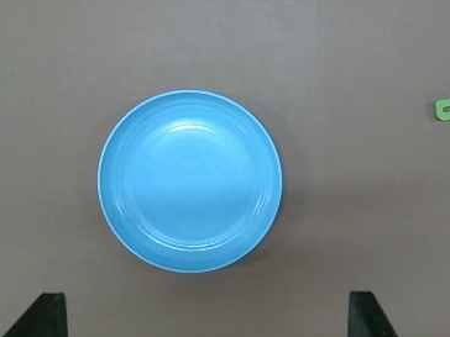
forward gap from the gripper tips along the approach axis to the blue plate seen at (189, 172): 14 inches
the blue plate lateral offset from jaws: Left 2 inches
